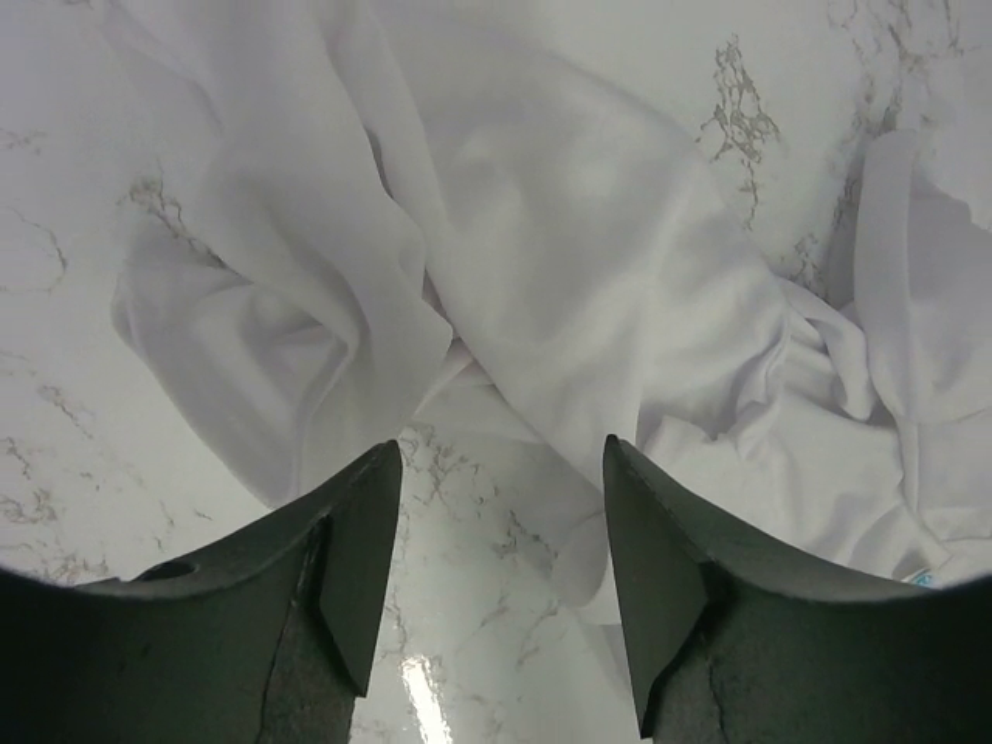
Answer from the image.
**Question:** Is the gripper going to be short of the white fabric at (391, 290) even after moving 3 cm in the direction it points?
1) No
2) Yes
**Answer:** 2

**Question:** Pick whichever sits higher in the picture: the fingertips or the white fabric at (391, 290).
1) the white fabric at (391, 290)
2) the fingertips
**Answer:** 1

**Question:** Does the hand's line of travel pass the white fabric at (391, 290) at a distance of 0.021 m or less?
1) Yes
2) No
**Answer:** 2

